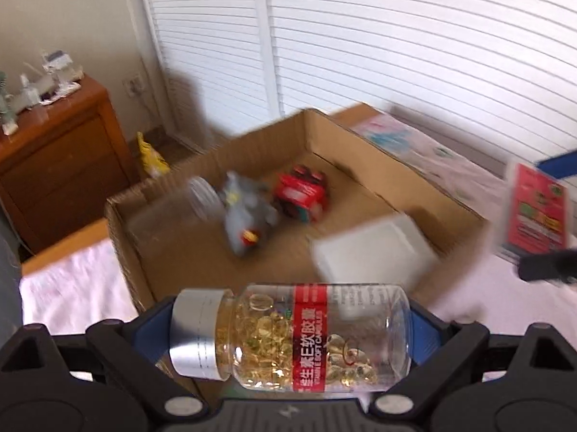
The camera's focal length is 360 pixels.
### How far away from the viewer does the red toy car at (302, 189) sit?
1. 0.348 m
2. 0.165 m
1

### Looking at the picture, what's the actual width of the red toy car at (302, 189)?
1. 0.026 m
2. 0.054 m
2

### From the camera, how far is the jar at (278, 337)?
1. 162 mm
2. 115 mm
2

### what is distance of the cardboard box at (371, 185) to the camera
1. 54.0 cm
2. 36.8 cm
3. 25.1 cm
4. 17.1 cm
2

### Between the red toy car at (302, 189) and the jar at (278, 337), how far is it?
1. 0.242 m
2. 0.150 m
1

